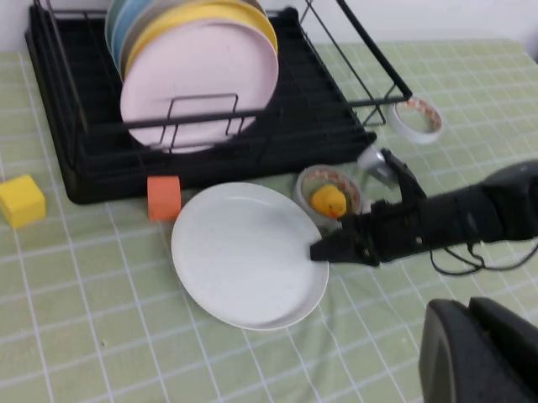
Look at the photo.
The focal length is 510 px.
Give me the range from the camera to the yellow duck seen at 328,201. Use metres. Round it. 0.67 m.
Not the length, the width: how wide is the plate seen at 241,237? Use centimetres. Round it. 19 cm or so.
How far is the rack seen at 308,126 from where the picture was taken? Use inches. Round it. Its depth is about 29 in.
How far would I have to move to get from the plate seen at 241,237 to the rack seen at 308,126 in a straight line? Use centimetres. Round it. The distance is about 21 cm.
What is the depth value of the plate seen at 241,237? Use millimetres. Approximately 630 mm.
